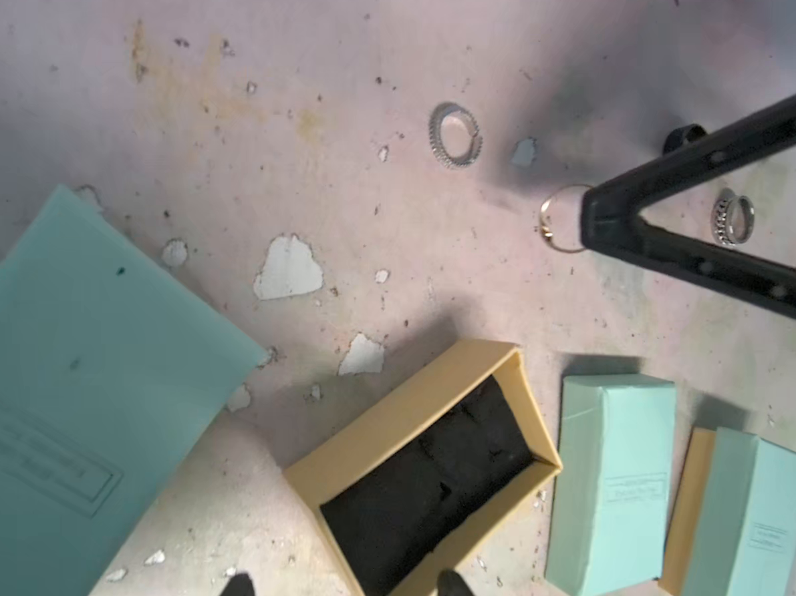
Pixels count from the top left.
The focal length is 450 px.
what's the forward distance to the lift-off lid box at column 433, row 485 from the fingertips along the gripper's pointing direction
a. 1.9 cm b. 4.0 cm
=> b
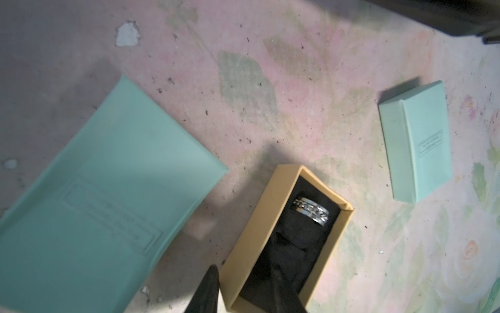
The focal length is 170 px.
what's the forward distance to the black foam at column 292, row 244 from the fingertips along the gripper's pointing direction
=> 0.8 cm
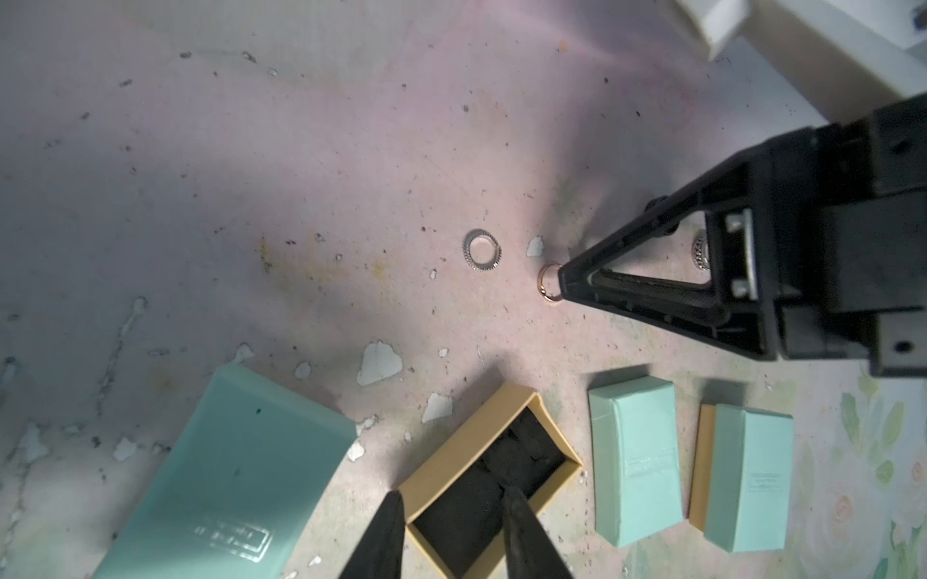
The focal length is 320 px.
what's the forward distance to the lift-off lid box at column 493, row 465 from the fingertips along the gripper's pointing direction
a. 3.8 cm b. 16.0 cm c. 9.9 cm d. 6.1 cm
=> a
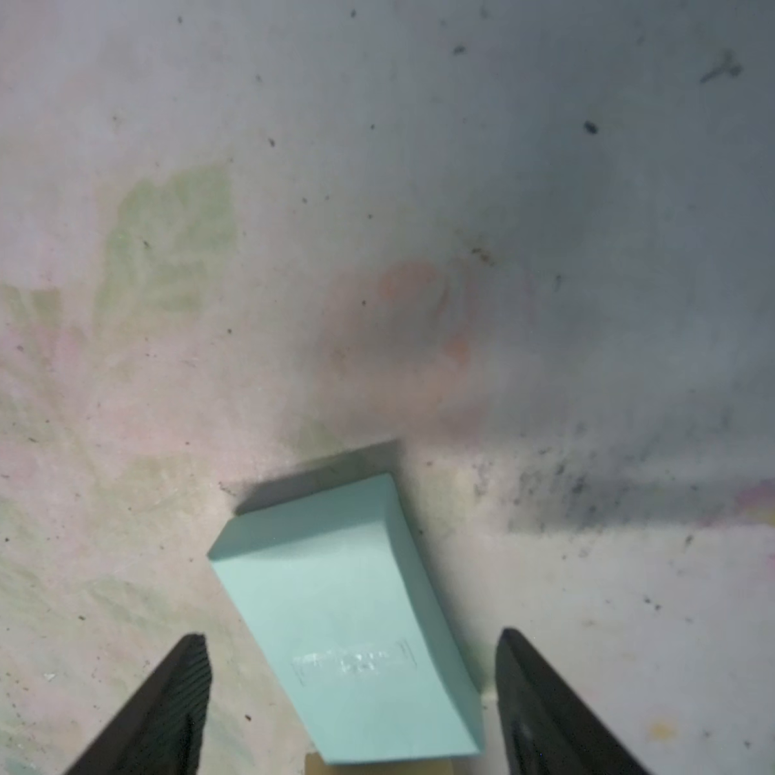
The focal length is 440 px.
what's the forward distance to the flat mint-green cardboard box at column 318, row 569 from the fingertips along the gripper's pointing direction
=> 1.7 cm
